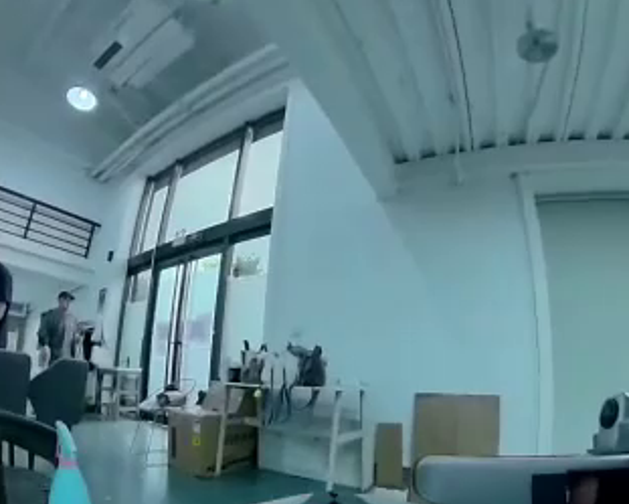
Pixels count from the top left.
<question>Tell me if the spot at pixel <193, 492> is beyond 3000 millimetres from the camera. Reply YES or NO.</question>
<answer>NO</answer>
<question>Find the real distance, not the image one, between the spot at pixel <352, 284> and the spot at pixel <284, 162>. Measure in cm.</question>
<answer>171.3 centimetres</answer>
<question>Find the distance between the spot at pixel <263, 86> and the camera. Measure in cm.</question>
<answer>419.7 centimetres</answer>
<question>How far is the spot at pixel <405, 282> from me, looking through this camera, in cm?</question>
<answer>232.1 centimetres</answer>
